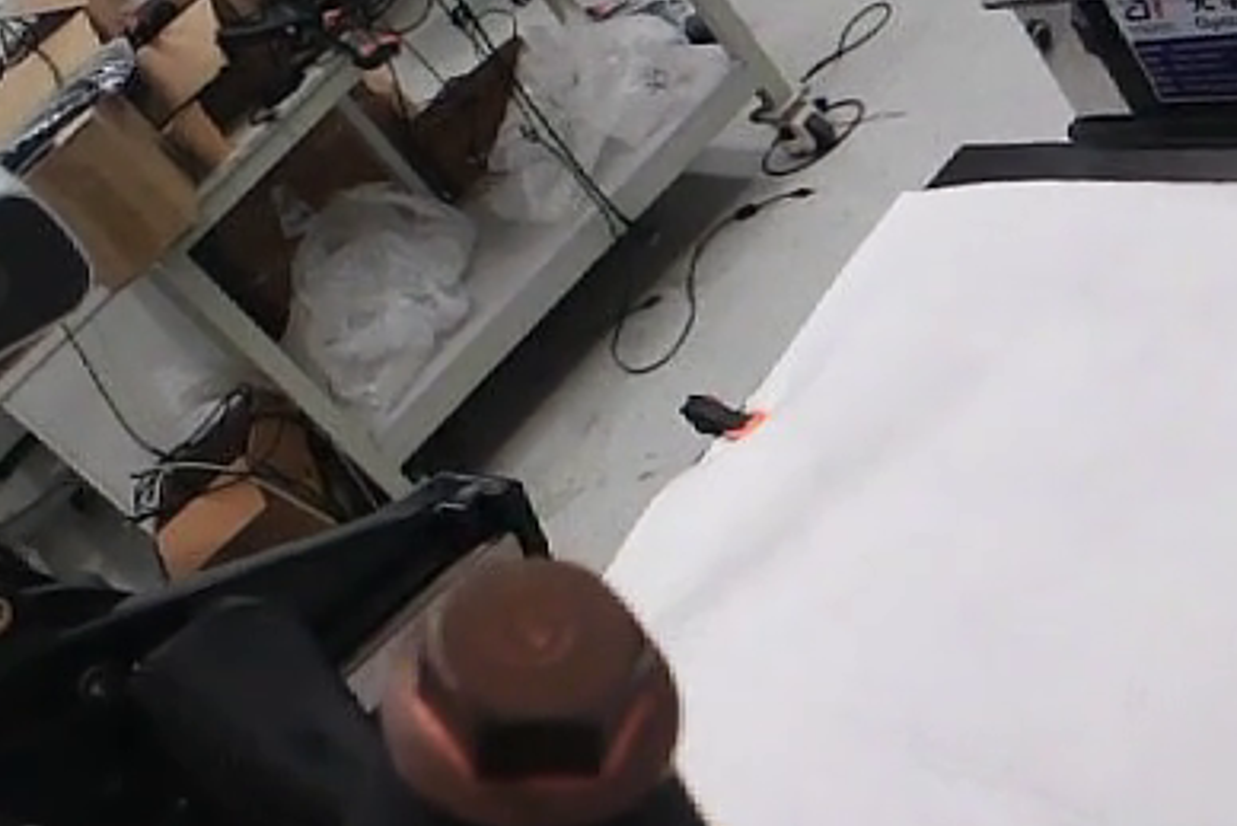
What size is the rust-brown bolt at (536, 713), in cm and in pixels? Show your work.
Actual span ~ 1.8 cm
Opposite edges: (436, 613), (630, 807)
Span in the image = sqrt((630 - 436)**2 + (807 - 613)**2) = 274 px
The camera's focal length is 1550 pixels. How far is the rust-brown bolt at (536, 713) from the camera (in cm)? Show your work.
Distance from the camera = focal length * actual span / span in the image = 1550 * 1.8 / 274 = 10.2 cm
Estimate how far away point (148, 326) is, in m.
2.784
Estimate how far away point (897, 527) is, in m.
0.665
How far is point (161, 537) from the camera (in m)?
2.520
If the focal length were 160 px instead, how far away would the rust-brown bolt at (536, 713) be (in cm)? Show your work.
Distance from the camera = focal length * actual span / span in the image = 160 * 1.8 / 274 = 1.1 cm
